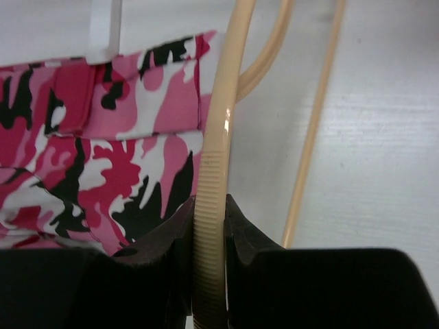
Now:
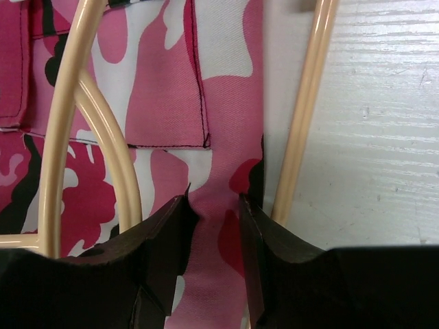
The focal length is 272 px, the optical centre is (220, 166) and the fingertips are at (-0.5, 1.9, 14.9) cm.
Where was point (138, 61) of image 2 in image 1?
[167, 89]
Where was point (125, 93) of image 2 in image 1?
[157, 105]
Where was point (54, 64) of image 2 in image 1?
[108, 97]
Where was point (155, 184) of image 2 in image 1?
[165, 159]
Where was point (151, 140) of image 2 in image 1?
[169, 127]
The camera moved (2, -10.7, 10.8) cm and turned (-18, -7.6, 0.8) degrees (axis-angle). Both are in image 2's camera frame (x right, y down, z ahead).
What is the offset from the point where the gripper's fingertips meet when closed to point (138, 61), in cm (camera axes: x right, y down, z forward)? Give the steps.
Match in image 1: (167, 89)
Lens distortion: small
With the camera's turn undone = (167, 89) rotated by (18, 7.6, -0.8) degrees = (197, -13)
Parallax in y = -13 − 61 = -74 px
Pixels from centre = -13 − 166 = -179 px
Depth = (focal length × move down − pixels from centre × move ahead) / parallax = (272 × (-10.7) − (-179) × 10.8) / (-74) = (-2910.4 − (-1933.2)) / (-74) = -977.2 / (-74) = 13.2 cm
Right of the camera = (x − centre x) × depth / focal length = (138 − 220) × 13.2 / 272 = -4.0 cm
Down from the camera = (y − centre y) × depth / focal length = (61 − 166) × 13.2 / 272 = -5.1 cm
Offset = (right, down, depth) − fingertips = (-4.0, -5.1, 13.2) − (-0.5, 1.9, 14.9) = (-3.5, -7.0, -1.7) cm
If I closed now, would that point be between the fingertips? no
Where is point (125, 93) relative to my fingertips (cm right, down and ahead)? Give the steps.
Match in image 1: (157, 105)
Lens distortion: small
With the camera's turn undone = (157, 105) rotated by (18, 7.6, -0.8) degrees = (187, 8)
Parallax in y = 8 − 93 = -85 px
Pixels from centre = 8 − 166 = -158 px
Depth = (focal length × move down − pixels from centre × move ahead) / parallax = (272 × (-10.7) − (-158) × 10.8) / (-85) = (-2910.4 − (-1706.4)) / (-85) = -1204 / (-85) = 14.2 cm
Right of the camera = (x − centre x) × depth / focal length = (125 − 220) × 14.2 / 272 = -5.0 cm
Down from the camera = (y − centre y) × depth / focal length = (93 − 166) × 14.2 / 272 = -3.8 cm
Offset = (right, down, depth) − fingertips = (-5.0, -3.8, 14.2) − (-0.5, 1.9, 14.9) = (-4.5, -5.7, -0.7) cm
If I closed now, would that point be between the fingertips? no
